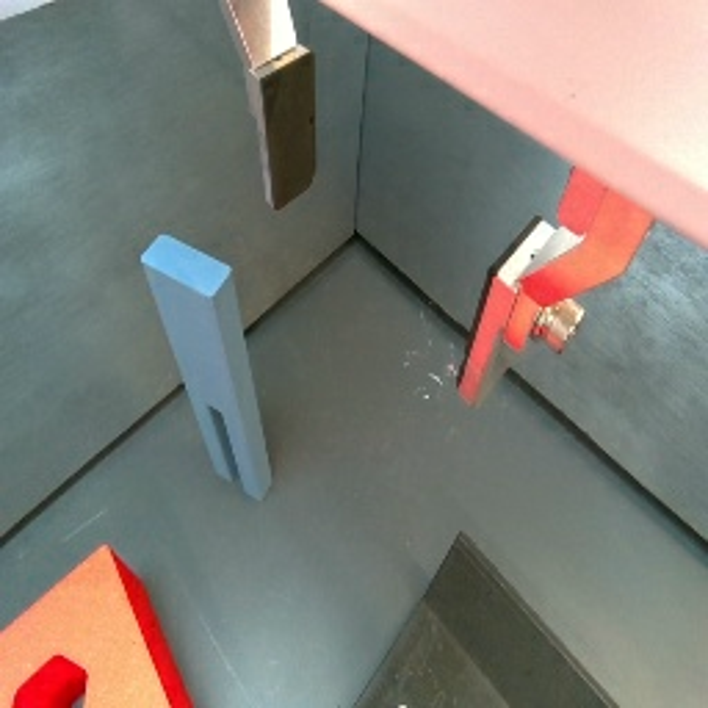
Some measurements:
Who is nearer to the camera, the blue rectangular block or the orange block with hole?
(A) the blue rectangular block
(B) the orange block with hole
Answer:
A
